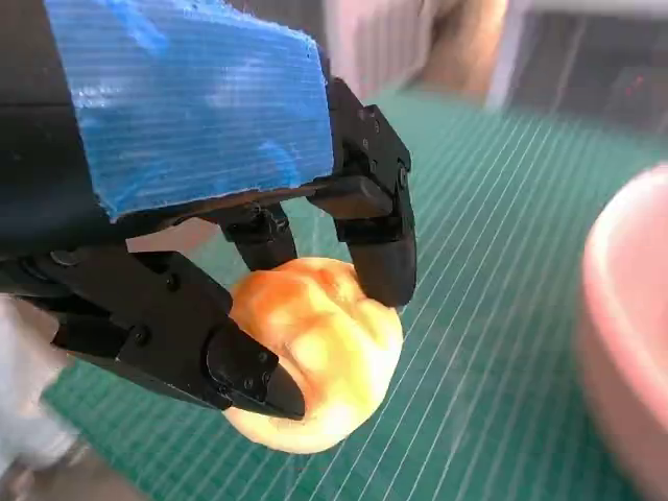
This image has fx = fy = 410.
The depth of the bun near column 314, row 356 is 0.127 meters.
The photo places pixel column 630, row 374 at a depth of 0.123 meters.
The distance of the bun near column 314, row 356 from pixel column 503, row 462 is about 0.130 meters.
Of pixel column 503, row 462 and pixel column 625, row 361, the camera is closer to pixel column 625, row 361.
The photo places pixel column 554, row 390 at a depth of 0.216 meters.
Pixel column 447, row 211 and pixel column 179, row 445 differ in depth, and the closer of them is pixel column 179, row 445.
